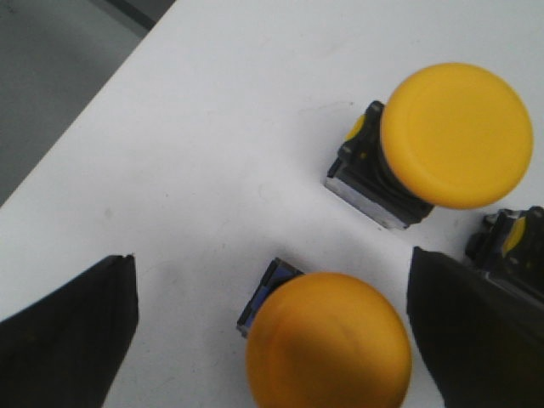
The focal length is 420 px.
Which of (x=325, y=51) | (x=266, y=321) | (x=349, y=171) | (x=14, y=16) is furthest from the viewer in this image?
(x=14, y=16)

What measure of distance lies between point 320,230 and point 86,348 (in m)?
0.110

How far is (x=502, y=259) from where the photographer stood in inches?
5.73

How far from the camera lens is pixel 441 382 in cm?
9.6

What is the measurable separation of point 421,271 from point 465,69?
55mm

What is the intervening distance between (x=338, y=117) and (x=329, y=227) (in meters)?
0.049

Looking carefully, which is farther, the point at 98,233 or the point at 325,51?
the point at 325,51

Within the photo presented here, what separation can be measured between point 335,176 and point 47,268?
0.389 ft

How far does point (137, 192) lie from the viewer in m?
0.173

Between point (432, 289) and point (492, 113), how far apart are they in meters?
0.048

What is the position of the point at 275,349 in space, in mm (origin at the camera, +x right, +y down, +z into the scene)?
(1, 37, 95)

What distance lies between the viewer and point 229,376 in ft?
0.537

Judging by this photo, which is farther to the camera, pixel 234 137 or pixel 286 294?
pixel 234 137

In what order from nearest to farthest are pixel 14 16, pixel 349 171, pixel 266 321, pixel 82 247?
pixel 266 321 < pixel 349 171 < pixel 82 247 < pixel 14 16

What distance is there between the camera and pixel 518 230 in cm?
14.7

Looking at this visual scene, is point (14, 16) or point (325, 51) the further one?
point (14, 16)

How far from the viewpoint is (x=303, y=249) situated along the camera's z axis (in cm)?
17.4

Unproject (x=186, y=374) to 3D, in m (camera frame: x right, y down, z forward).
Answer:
(-0.033, 0.073, 0.163)

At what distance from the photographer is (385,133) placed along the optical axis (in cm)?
10.9

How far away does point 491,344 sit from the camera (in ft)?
0.259

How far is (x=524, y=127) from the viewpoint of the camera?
0.108 metres

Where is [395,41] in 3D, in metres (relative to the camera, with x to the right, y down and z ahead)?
(0.057, -0.066, 0.194)

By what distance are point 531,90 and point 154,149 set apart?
0.568 ft
